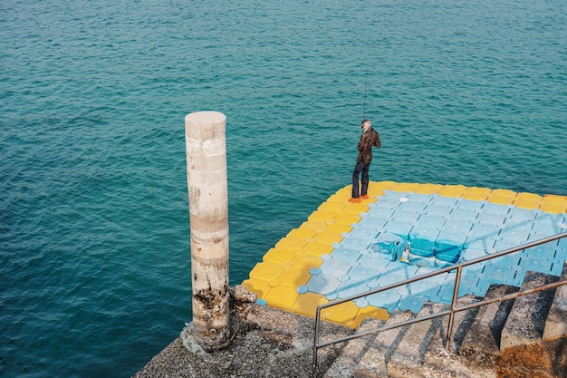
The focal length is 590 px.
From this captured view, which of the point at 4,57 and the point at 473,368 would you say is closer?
the point at 473,368

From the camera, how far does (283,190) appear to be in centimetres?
1994

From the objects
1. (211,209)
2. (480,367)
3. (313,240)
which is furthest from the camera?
(313,240)

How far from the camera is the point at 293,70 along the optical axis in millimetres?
31031

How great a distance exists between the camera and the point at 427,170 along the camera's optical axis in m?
21.3

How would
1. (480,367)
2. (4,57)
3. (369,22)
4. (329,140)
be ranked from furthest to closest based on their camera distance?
(369,22), (4,57), (329,140), (480,367)

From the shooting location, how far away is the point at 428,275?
6.50 meters

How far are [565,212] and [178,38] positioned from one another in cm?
2791

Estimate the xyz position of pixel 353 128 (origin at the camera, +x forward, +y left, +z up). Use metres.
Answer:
(24.75, -2.96, 2.56)

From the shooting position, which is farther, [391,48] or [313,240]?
[391,48]

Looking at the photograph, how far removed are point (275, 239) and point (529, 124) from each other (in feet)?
45.6

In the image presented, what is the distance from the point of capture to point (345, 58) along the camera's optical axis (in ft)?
108

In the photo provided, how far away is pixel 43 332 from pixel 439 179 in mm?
13693

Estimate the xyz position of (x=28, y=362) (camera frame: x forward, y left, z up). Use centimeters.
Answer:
(1252, 544, -369)

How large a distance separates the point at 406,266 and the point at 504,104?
1747 cm

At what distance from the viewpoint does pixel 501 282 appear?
37.5ft

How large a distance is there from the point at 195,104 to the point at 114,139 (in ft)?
15.0

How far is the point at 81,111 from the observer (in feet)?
85.0

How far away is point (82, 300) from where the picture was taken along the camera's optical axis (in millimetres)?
14391

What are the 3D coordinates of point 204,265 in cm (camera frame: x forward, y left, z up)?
(900, 121, -117)

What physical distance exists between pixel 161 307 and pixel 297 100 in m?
15.5

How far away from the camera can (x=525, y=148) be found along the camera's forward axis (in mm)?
22750

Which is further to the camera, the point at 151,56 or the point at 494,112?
the point at 151,56
